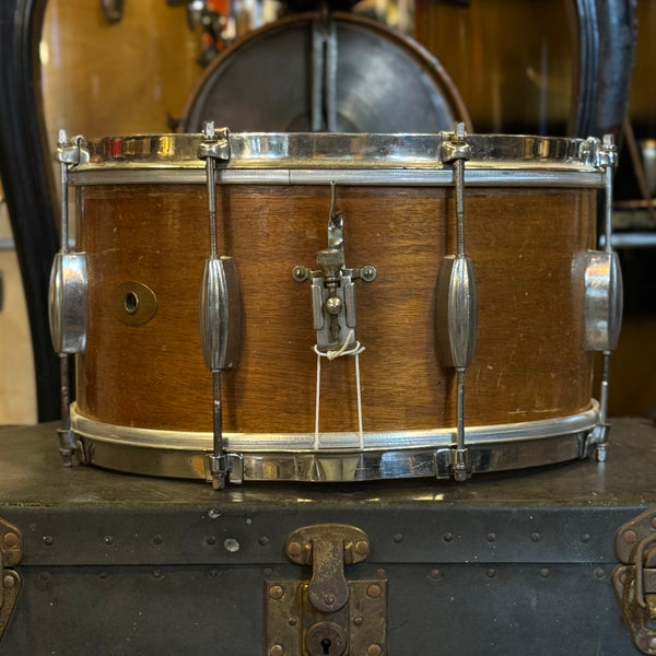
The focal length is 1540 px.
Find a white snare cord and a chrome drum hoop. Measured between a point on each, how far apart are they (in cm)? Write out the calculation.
White snare cord: pixel (318, 385), depth ≈ 103.1 cm
Chrome drum hoop: pixel (344, 167), depth ≈ 101.9 cm
Gap in the image plane ≈ 14.5 cm
Depth gap = 103.1 − 101.9 = 1.2 cm
Straight-line distance = √(gap in the image plane² + depth gap²) = √(14.5² + 1.2²) = 14.5 cm
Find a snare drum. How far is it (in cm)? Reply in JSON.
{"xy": [385, 304], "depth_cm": 103.4}
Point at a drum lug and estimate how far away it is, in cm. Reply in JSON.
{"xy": [68, 294], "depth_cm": 108.0}
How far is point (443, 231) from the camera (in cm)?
103.7
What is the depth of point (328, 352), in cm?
101.9
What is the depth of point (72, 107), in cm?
149.0
